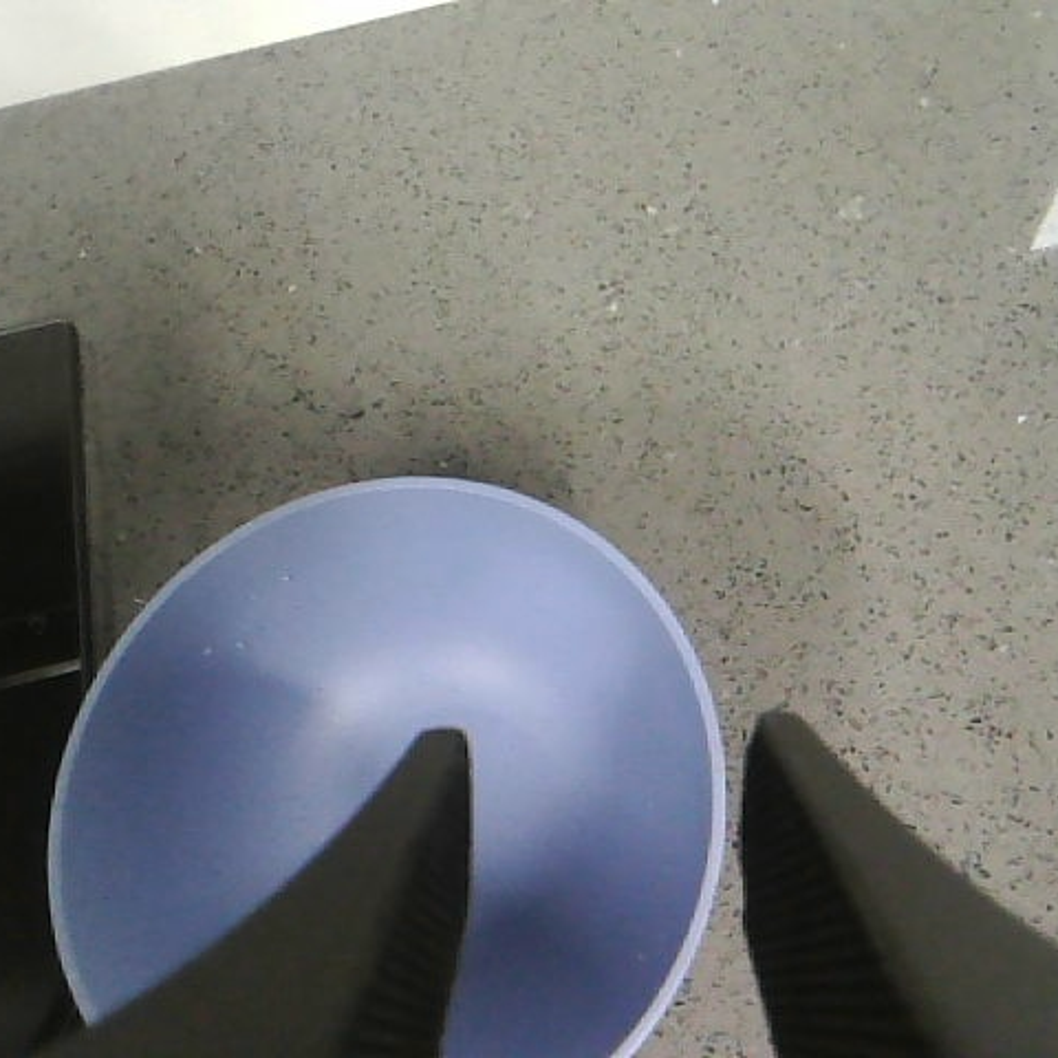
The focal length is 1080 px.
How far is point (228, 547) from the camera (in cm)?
26.9
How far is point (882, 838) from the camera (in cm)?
8.7
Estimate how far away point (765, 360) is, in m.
0.359
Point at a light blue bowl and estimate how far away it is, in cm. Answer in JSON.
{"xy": [378, 611], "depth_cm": 30.3}
